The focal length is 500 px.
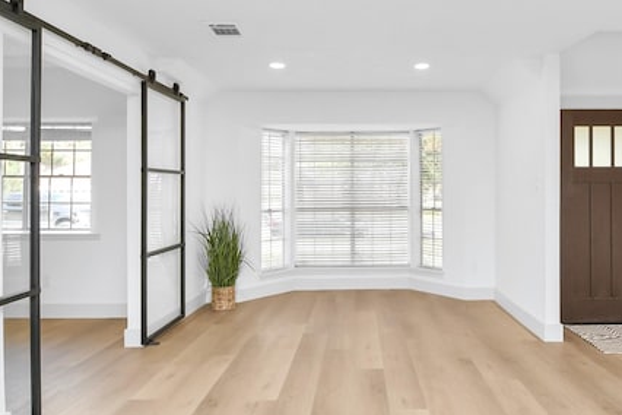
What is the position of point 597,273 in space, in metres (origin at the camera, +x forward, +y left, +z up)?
(4.62, -2.83, -0.66)

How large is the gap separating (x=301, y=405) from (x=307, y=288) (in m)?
3.42

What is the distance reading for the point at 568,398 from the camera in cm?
289

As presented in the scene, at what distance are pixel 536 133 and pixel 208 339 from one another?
3.39 m

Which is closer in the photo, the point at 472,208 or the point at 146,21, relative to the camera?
the point at 146,21

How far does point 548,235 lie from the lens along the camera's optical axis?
4.02 meters

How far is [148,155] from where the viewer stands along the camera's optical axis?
4369mm

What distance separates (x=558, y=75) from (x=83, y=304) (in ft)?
16.4

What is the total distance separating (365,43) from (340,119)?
2.03 meters

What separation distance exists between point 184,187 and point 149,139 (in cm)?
81

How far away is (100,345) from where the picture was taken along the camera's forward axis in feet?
14.4

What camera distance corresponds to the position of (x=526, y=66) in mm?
4162

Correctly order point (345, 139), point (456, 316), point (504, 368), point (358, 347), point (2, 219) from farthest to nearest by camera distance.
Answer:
point (345, 139) > point (456, 316) > point (358, 347) > point (504, 368) > point (2, 219)

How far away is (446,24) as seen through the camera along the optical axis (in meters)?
3.39

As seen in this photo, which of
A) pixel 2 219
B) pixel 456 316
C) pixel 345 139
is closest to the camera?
pixel 2 219

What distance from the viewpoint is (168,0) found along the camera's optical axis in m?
3.22

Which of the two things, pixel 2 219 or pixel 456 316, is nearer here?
pixel 2 219

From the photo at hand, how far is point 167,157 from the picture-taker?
4.84 metres

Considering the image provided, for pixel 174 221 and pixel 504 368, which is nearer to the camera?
pixel 504 368

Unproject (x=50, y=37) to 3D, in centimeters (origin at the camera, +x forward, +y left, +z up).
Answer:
(311, 151, 100)

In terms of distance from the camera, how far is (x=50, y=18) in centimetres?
314

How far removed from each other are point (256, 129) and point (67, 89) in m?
1.95

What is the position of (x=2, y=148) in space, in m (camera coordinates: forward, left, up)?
(2.73, 1.55, 0.30)
